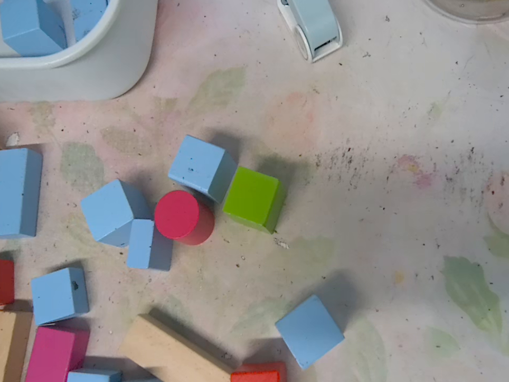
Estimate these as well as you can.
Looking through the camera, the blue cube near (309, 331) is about 20.9 centimetres away.
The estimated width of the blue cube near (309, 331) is 3.0 centimetres.
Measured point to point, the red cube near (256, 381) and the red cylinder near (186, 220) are 10.1 centimetres apart.
